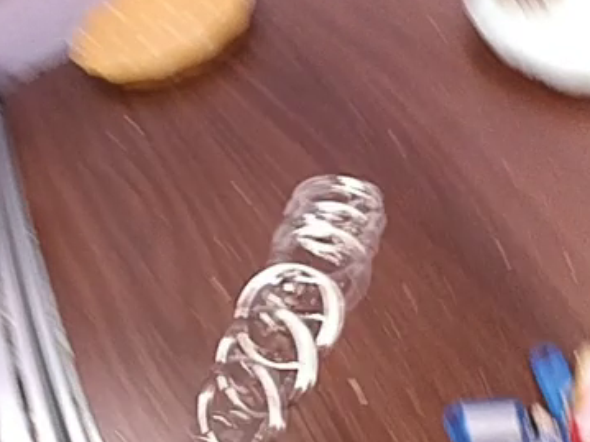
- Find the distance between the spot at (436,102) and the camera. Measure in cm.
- Approx. 45 cm.
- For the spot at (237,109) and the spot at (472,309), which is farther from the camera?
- The spot at (237,109).
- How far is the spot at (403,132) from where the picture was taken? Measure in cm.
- Approx. 43 cm.
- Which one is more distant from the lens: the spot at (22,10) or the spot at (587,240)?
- The spot at (22,10).
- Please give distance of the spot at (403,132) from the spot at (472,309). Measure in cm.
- Approx. 16 cm.
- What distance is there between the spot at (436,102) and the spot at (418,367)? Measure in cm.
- Approx. 23 cm.
